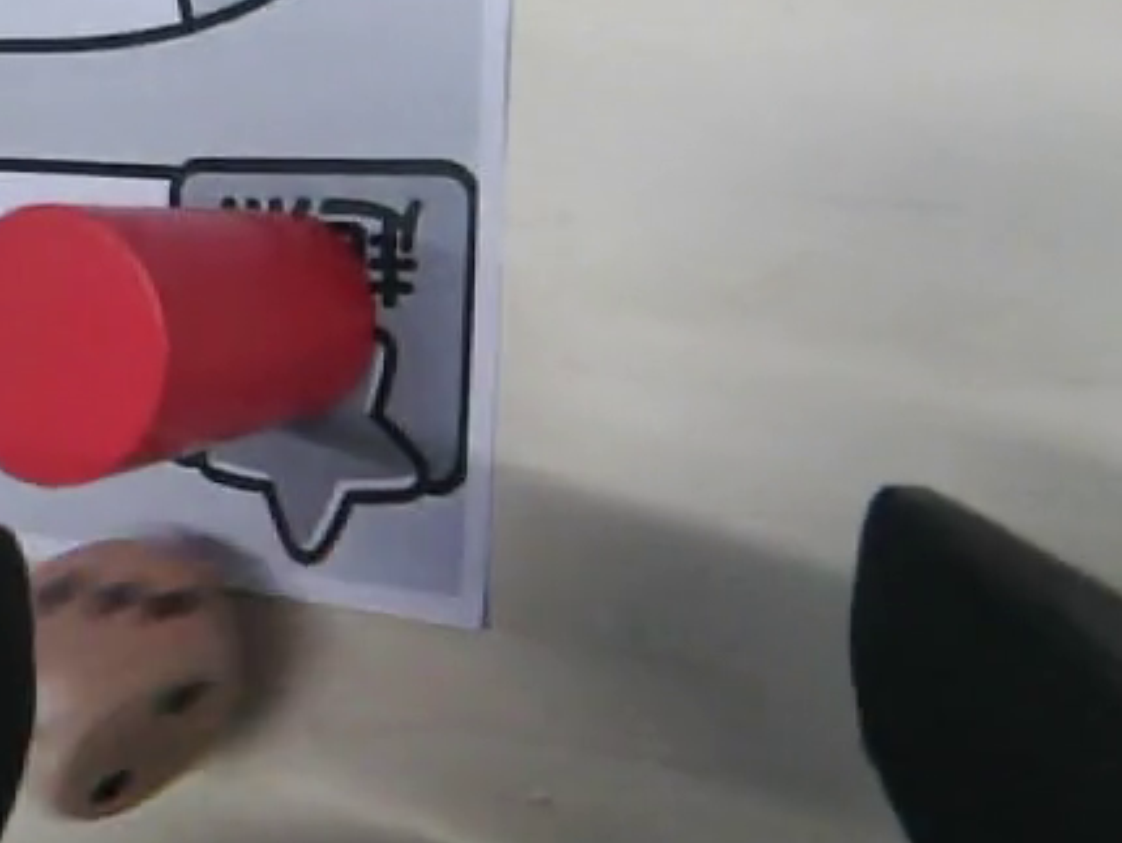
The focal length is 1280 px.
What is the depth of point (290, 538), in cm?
20.1
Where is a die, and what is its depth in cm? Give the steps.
Position in the image: (139, 651)
Edge pixels: (135, 538), (135, 805)
Apparent size = 805 - 538 = 267 px
Actual size ≈ 3.9 cm
Depth = focal length · actual size / apparent size = 1280 · 3.9 / 267 = 18.7 cm
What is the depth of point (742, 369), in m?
0.171
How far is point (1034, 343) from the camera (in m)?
0.157
